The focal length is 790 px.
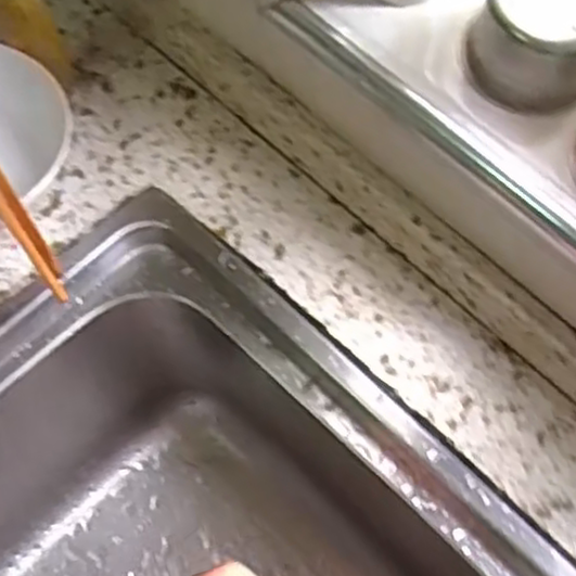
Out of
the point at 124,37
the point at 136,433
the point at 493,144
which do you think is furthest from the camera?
the point at 136,433

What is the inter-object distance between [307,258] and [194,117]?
0.415 ft

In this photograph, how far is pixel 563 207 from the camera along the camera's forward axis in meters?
0.383

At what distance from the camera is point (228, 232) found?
19.62 inches

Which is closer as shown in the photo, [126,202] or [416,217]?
[416,217]

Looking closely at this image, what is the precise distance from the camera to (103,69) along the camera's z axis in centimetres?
54.9

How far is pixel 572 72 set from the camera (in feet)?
1.275

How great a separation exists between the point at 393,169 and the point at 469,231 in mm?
58

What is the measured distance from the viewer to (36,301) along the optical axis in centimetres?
47.3

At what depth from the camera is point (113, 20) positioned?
563mm

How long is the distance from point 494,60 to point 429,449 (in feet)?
0.695

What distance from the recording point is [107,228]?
0.495 meters

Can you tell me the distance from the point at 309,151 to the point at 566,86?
0.155 m

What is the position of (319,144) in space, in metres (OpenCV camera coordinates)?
(0.019, -0.085, 0.477)

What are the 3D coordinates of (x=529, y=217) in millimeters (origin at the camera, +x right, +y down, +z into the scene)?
(122, -36, 395)

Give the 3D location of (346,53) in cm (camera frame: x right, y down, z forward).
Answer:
(3.1, -12.3, 42.2)

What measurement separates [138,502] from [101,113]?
0.987 ft

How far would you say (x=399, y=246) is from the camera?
0.471 metres

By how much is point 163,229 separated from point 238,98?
96 millimetres

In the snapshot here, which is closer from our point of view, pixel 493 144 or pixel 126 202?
pixel 493 144

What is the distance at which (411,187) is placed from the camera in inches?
17.81

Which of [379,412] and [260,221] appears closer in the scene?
[379,412]

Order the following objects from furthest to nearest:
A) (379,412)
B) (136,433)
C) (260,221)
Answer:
(136,433) > (260,221) > (379,412)
